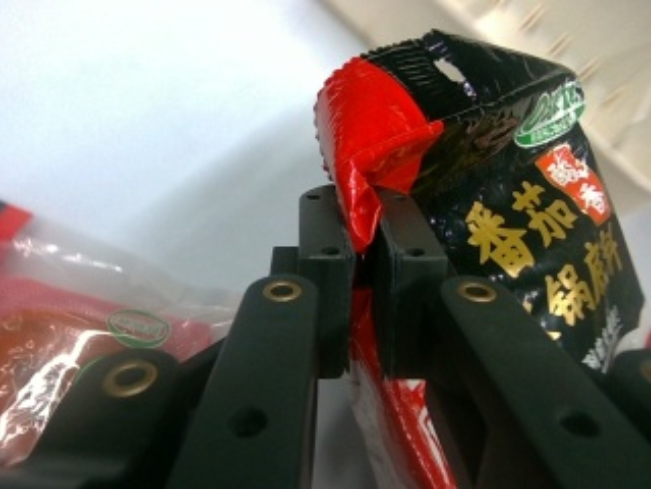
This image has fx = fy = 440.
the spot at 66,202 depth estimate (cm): 15.6
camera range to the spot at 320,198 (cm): 10.8
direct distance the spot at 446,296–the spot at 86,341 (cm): 10.3
